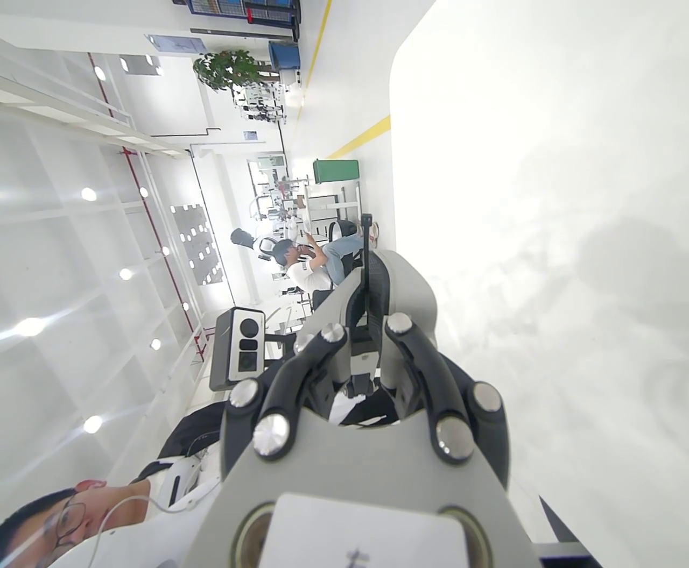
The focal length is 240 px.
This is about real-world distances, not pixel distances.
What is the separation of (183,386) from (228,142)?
5.716m

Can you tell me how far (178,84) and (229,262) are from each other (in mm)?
4018

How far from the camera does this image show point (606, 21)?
0.536 ft

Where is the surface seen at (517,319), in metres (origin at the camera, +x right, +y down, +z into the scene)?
(0.171, 0.061, 0.270)

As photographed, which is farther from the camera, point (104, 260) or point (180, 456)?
point (104, 260)

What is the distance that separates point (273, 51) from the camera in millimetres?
4041

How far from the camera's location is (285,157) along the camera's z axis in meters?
6.053

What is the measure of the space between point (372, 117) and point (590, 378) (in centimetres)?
235.9

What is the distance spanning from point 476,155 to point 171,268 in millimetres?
7272

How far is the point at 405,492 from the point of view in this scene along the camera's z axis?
0.160 ft

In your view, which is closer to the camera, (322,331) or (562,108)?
(322,331)

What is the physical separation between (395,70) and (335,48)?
3044mm

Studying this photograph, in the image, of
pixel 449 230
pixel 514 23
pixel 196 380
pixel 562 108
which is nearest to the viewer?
pixel 562 108

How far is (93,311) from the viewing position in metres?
3.959

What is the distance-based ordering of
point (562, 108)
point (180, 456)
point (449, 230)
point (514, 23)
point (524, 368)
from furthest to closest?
point (180, 456) → point (449, 230) → point (524, 368) → point (514, 23) → point (562, 108)

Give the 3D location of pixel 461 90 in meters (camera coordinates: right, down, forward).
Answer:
(0.118, -0.216, 0.294)

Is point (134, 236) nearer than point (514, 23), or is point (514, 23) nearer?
point (514, 23)

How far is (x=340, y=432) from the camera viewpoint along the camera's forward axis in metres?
0.061

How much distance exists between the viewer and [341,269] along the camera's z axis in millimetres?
2302

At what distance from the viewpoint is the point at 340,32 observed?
2434 millimetres

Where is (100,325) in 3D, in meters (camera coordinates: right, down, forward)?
(-4.412, 0.990, 3.995)

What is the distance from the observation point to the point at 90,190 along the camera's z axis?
434.3 centimetres

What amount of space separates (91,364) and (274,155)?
5309mm
